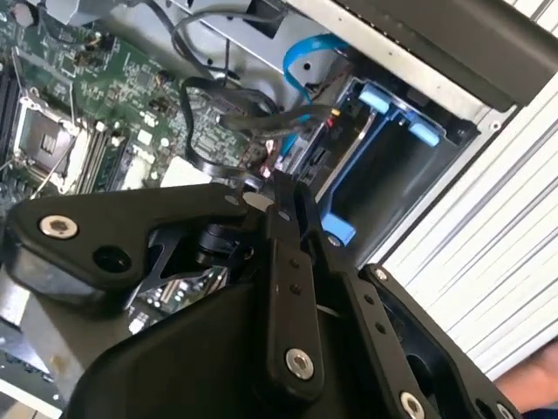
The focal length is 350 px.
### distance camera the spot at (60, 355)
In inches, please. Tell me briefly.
The depth of the spot at (60, 355) is 2.4 in.

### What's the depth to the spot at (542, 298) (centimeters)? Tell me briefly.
Seen from the camera, the spot at (542, 298) lies at a depth of 36.8 cm.

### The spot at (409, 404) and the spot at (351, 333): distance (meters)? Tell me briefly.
Between the spot at (409, 404) and the spot at (351, 333), the distance is 0.021 m.

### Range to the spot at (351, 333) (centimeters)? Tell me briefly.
From the lens, the spot at (351, 333) is about 8.5 cm away.

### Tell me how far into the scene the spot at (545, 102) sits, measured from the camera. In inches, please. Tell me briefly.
The spot at (545, 102) lies at roughly 11.7 in from the camera.

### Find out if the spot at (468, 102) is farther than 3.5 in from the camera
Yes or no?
Yes.

